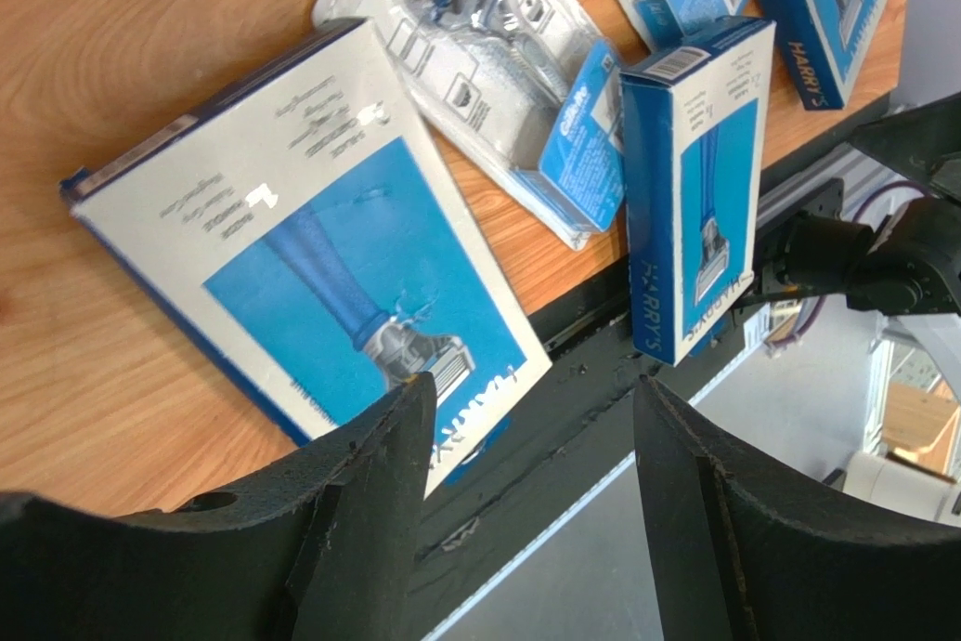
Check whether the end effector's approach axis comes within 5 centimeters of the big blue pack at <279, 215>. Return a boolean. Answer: False
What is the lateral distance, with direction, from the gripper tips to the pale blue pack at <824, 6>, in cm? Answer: Right by 19.9 centimeters
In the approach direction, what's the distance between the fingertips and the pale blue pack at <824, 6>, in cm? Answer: Approximately 35.5 centimeters
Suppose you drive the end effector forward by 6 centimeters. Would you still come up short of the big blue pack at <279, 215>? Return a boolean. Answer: True
